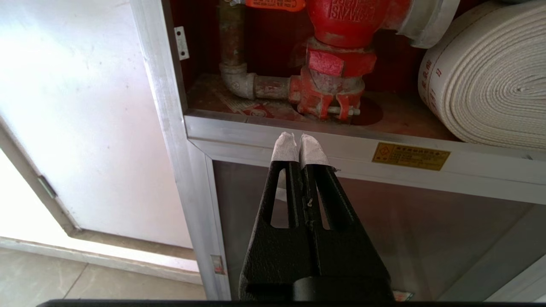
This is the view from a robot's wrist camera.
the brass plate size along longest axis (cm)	9
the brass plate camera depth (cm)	37
